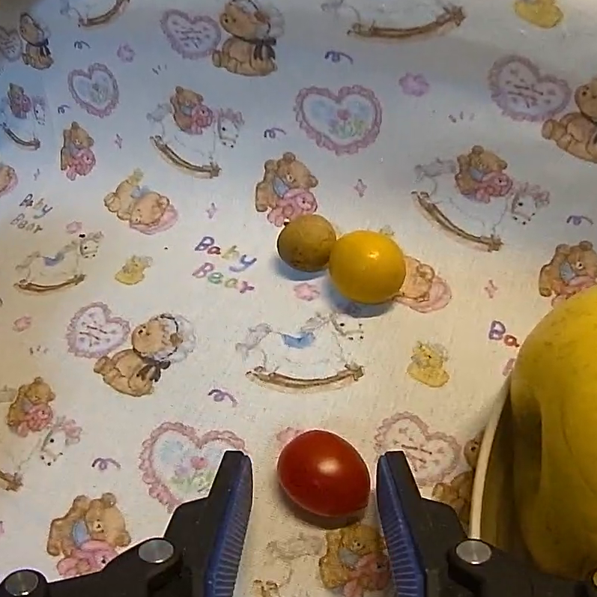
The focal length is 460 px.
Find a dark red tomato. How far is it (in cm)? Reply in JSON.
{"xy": [323, 477], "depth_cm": 12.4}
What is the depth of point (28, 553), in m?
0.122
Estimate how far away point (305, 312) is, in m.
0.179
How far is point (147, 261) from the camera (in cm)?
19.6
